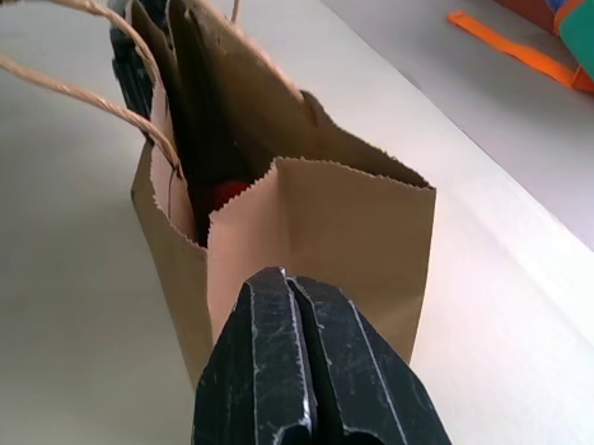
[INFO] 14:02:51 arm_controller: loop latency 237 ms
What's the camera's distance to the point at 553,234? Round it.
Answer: Estimated at 0.34 meters.
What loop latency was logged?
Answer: The logged loop latency was 237 ms.
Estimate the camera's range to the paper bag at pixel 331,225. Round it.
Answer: Close to 0.17 meters.
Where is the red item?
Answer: Inside the brown paper bag
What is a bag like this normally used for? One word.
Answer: Carrying
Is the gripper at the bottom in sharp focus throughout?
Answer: No, slightly soft
